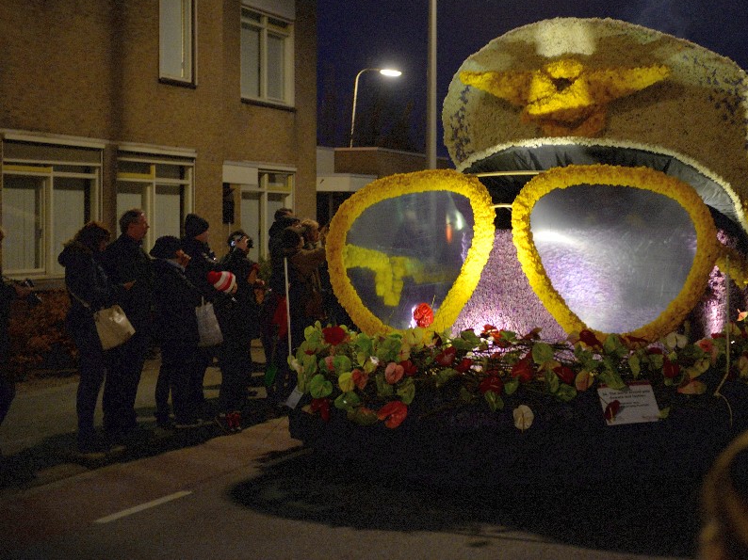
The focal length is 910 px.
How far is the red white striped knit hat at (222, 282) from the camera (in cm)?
863.3
